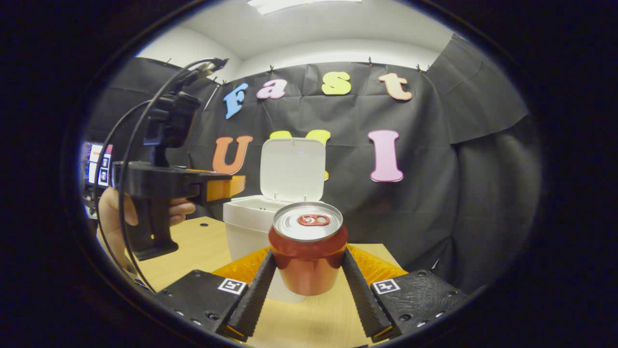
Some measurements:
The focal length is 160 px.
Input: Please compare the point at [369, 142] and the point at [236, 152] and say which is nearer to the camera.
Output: The point at [369, 142]
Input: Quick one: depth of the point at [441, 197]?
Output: 589 mm
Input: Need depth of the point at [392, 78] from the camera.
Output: 679 mm
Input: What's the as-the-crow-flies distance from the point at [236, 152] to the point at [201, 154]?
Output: 341 mm
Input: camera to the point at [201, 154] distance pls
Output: 939 mm
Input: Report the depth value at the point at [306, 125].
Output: 832 mm
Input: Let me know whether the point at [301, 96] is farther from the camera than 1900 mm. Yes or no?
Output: No
